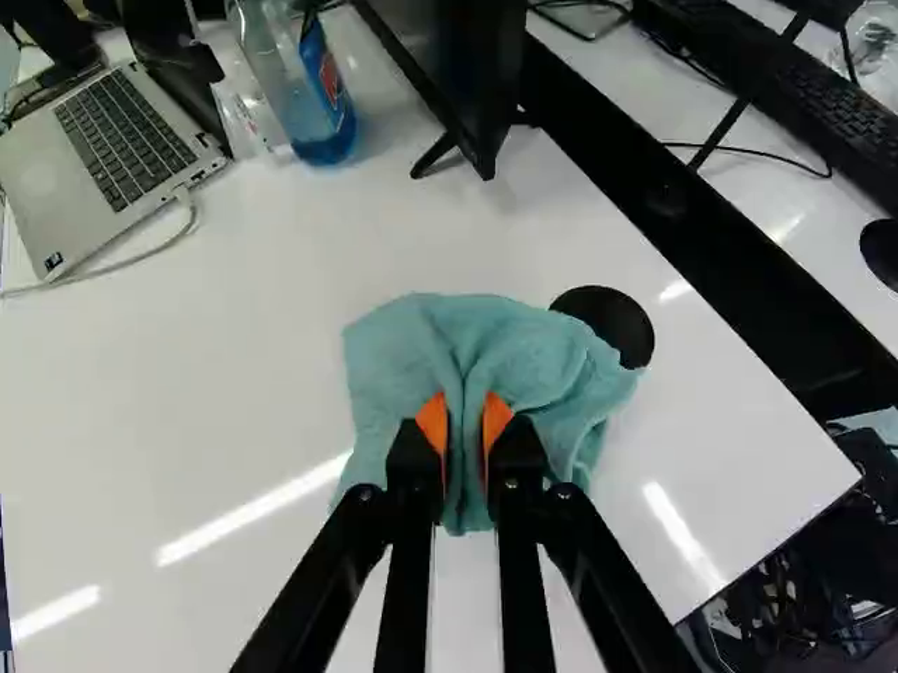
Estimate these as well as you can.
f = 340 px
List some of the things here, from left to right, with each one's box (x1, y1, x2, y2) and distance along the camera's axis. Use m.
- black keyboard: [55, 70, 196, 212]; 0.369 m
- blue plastic bottle: [226, 0, 356, 165]; 0.267 m
- black monitor: [354, 0, 526, 179]; 0.231 m
- black computer mouse: [550, 286, 655, 369]; 0.280 m

